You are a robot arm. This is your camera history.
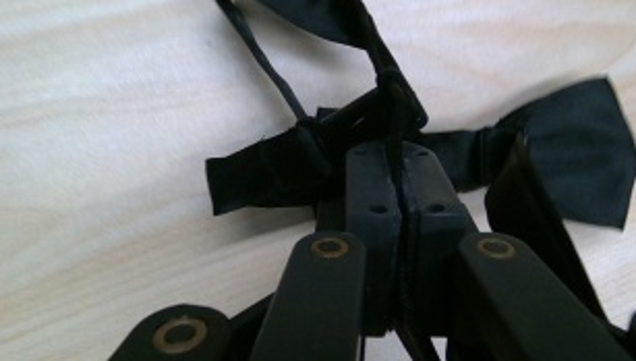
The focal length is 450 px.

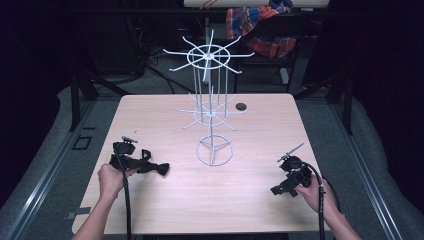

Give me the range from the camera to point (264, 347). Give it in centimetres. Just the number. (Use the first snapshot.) 5.7
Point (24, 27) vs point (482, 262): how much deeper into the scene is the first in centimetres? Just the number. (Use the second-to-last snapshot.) 7.0
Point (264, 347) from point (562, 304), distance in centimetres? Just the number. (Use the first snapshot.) 4.1
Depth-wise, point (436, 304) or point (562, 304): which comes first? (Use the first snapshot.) point (562, 304)
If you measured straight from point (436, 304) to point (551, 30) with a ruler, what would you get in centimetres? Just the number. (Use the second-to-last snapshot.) 11.8
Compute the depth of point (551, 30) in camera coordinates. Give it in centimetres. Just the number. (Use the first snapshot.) 15.2
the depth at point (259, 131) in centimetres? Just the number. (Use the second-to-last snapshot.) 14.1
